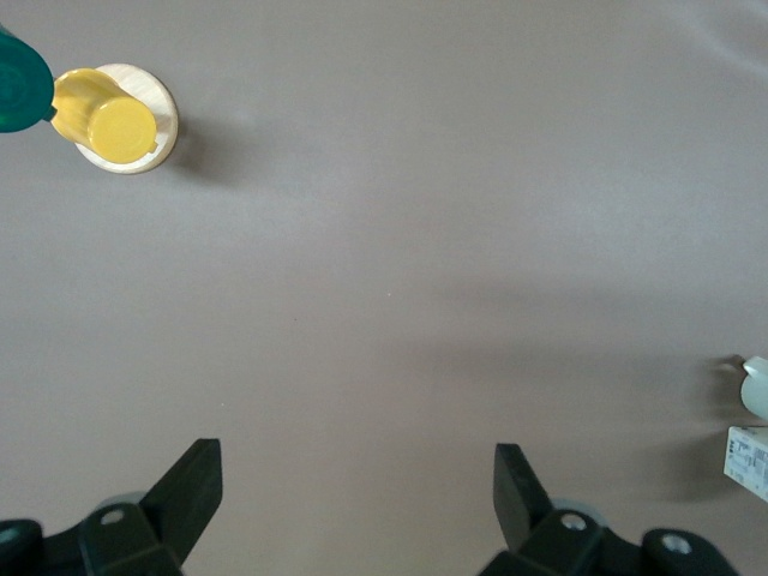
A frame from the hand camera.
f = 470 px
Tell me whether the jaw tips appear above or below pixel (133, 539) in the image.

Above

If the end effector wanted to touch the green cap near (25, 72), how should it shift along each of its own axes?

Left: 238 millimeters, up: 199 millimeters, forward: 170 millimeters

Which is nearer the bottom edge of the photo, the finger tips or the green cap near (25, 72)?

The finger tips

